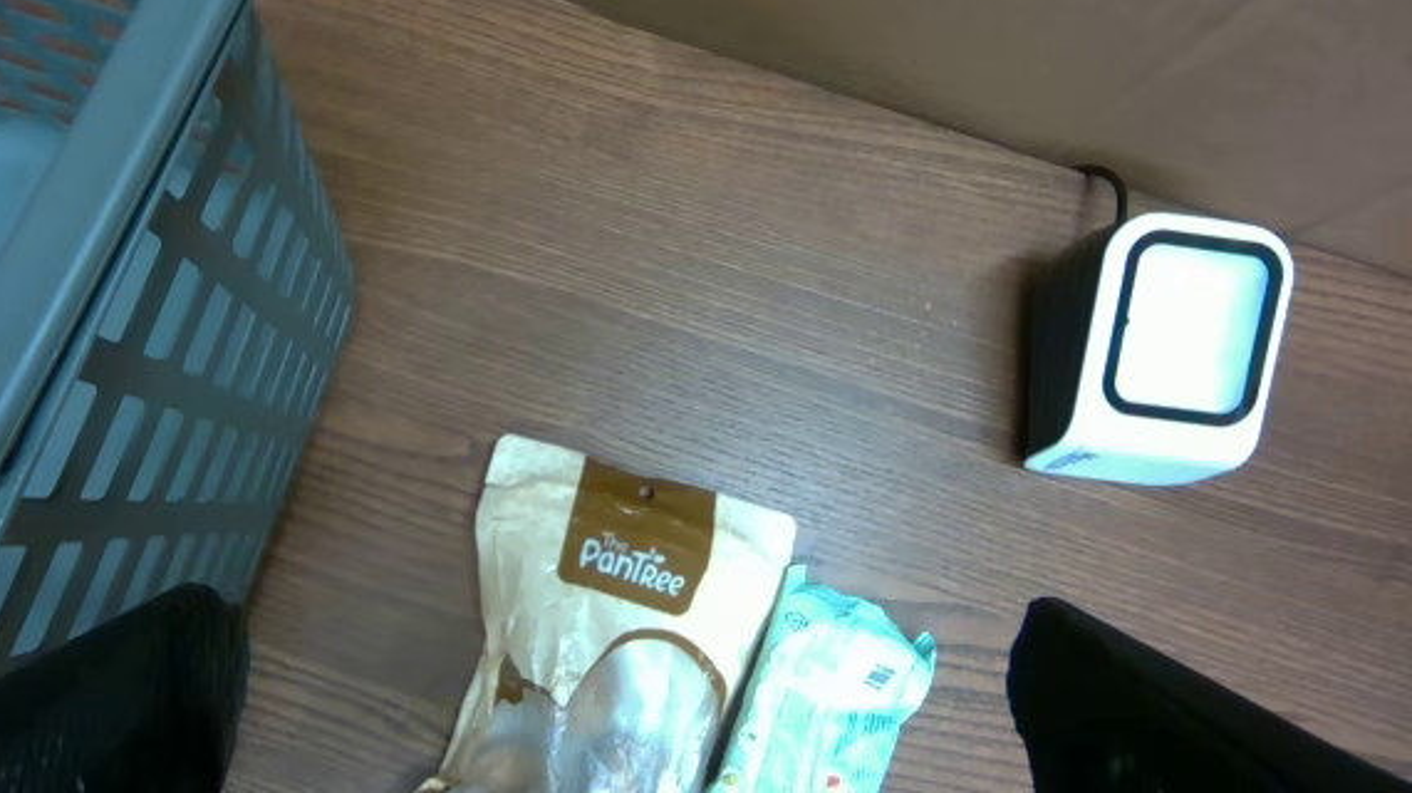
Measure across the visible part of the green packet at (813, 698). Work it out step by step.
Actual span ≈ 7.6 cm
Opposite edges: (752, 676), (901, 730)
Span in the image = √((901 - 752)² + (730 - 676)²) = 158 px
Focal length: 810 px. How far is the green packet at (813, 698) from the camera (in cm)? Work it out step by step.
Depth = focal length × actual span / span in the image = 810 × 7.6 / 158 = 39.0 cm
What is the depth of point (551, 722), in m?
0.351
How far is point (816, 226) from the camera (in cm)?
44.6
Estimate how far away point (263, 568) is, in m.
0.390
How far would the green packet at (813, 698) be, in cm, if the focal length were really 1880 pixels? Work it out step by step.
Depth = focal length × actual span / span in the image = 1880 × 7.6 / 158 = 90.4 cm
